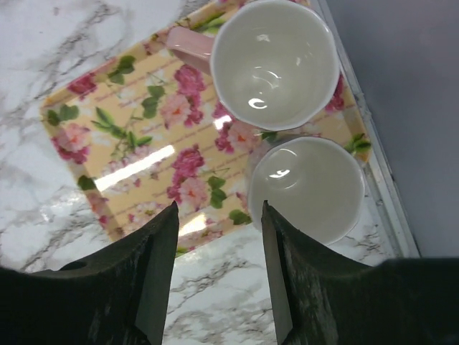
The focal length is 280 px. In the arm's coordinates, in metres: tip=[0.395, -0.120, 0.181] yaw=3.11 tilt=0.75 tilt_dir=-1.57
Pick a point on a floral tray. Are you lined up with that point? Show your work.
Floral tray: pixel (144, 134)
Spot straight below the gripper: (230, 173)
Gap right in the image ≈ -0.092 m
Gap up in the image ≈ 0.043 m
Image right, in the arm's axes = (cos(yaw), sin(yaw)) = (cos(3.11), sin(3.11)) = (-1.000, 0.032)
Image up, in the arm's axes = (-sin(yaw), cos(yaw)) = (-0.032, -1.000)
Move = gap right · image right + gap up · image up = -0.092 · (-1.000, 0.032) + 0.043 · (-0.032, -1.000) = (0.091, -0.046) m
Target = tip + move = (0.395, -0.120) + (0.091, -0.046) = (0.486, -0.166) m
Length of the move = √(0.091² + (-0.046)²) = 0.102 m
Lined up (within 0.02 m)? 0.102 ≥ 0.02, so no
